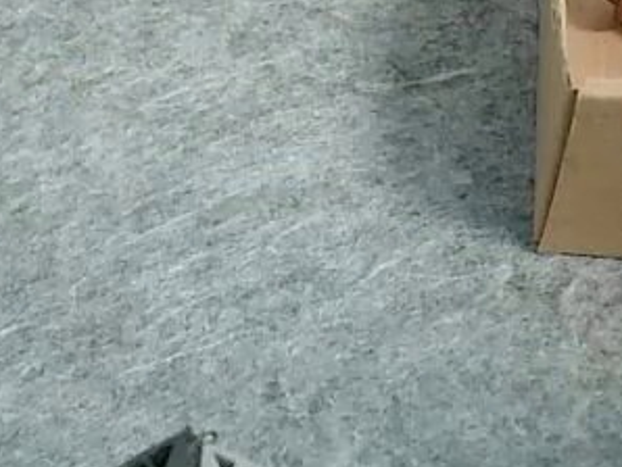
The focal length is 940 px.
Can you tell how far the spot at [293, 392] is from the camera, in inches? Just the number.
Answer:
7.8
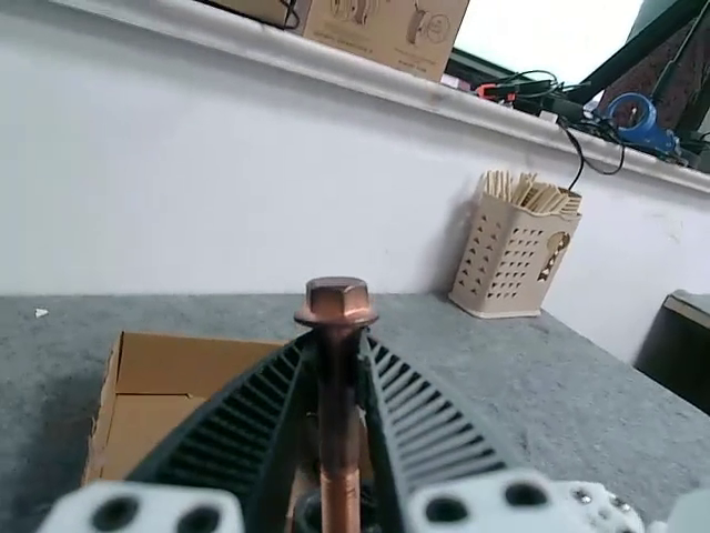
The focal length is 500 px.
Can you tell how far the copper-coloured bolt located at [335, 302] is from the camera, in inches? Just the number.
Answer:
4.7
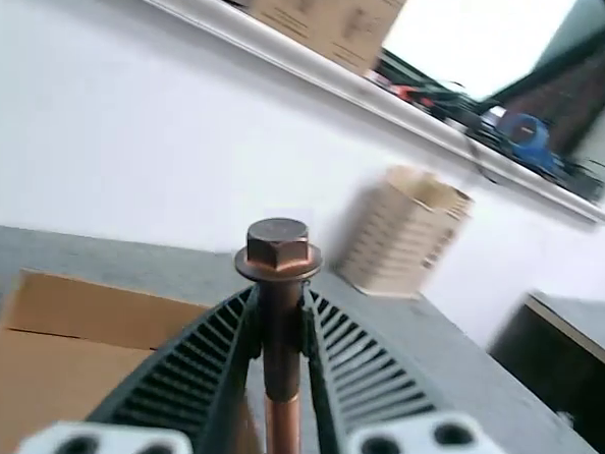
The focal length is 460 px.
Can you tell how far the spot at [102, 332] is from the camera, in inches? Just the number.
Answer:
13.7
